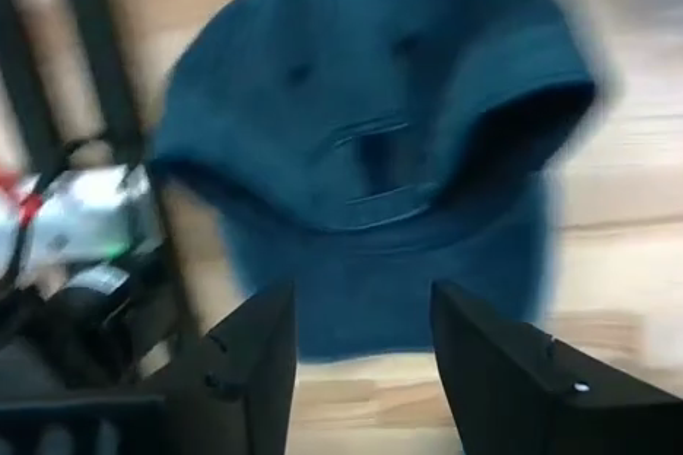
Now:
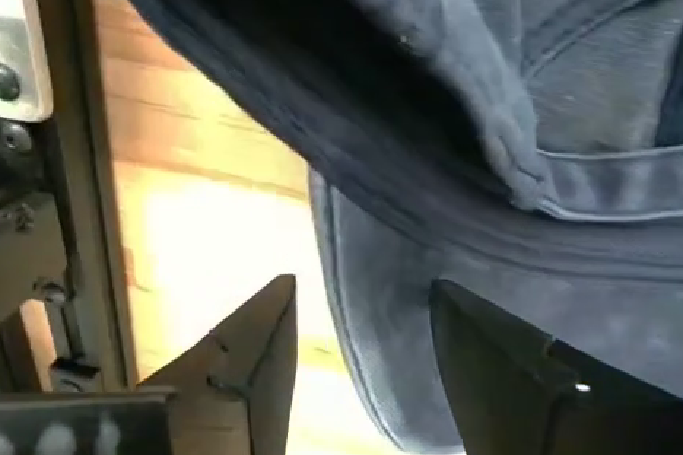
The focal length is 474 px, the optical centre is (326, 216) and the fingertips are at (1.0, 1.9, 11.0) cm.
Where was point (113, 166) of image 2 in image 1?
[192, 267]
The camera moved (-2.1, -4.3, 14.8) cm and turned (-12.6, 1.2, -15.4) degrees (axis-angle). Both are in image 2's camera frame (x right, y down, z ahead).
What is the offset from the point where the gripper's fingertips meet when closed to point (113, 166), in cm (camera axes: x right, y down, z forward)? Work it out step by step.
Match in image 1: (192, 267)
Lens distortion: small
With the camera's turn undone = (192, 267) rotated by (12.6, -1.2, 15.4) degrees = (185, 124)
Parallax in x = 185 - 113 = 72 px
Pixels from centre = 185 - 326 = -141 px
Depth = (focal length * move right - pixels from centre * move ahead) / parallax = (474 * (-2.1) - (-141) * 14.8) / 72 = (-995.4 - (-2086.8)) / 72 = 1091.4 / 72 = 15.2 cm
Right of the camera = (x - centre x) * depth / focal length = (113 - 326) * 15.2 / 474 = -6.8 cm
Down from the camera = (y - centre y) * depth / focal length = (166 - 216) * 15.2 / 474 = -1.6 cm
Offset = (right, down, depth) - fingertips = (-6.8, -1.6, 15.2) - (1.0, 1.9, 11.0) = (-7.8, -3.5, 4.2) cm
Between the fingers? no
